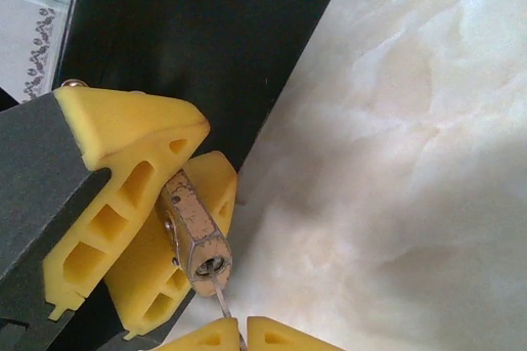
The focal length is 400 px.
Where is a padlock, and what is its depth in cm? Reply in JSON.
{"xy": [198, 243], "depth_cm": 10.1}
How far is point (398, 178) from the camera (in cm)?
11.1
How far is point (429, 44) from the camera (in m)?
0.109
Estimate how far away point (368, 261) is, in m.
0.115
